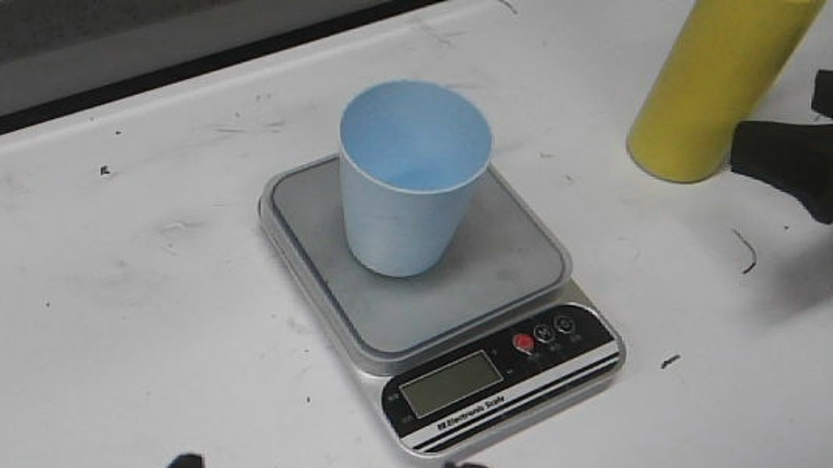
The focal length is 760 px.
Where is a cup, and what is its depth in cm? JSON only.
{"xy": [414, 138], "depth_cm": 40.5}
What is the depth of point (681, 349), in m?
0.454
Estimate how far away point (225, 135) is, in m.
0.529
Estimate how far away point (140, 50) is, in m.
0.530
